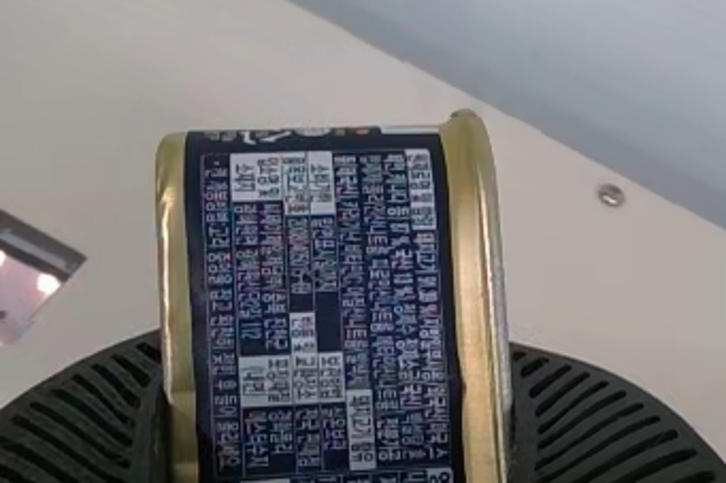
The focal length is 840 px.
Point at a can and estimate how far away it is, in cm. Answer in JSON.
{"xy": [335, 332], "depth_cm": 10.9}
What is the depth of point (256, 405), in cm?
10.8
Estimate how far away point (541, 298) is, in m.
0.40
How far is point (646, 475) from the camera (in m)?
0.09
